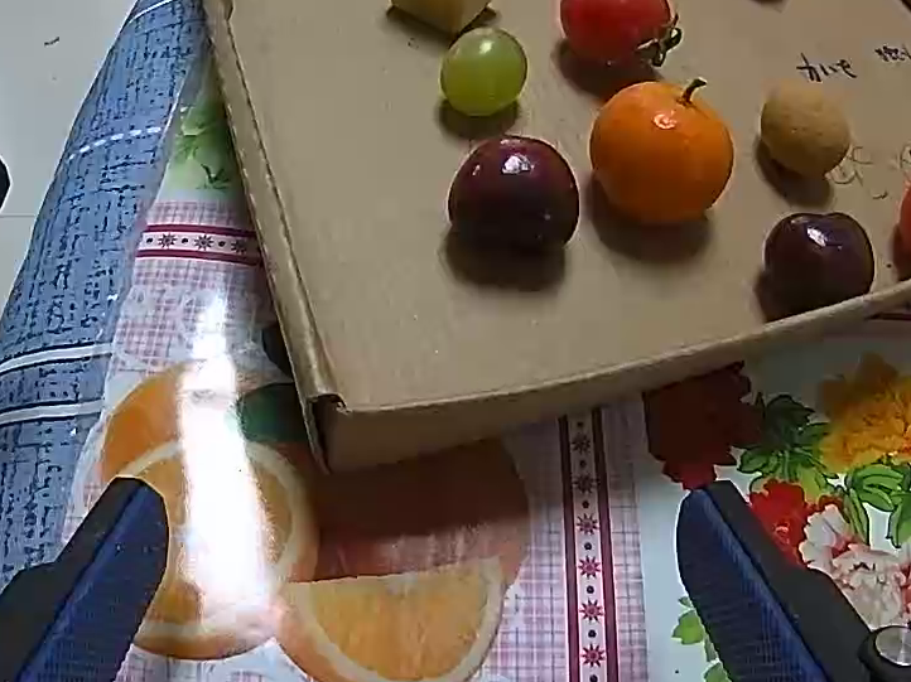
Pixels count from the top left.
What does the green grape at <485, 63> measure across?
Roughly 0.023 m.
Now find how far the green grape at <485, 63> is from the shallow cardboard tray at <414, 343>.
Just about 0.079 m.
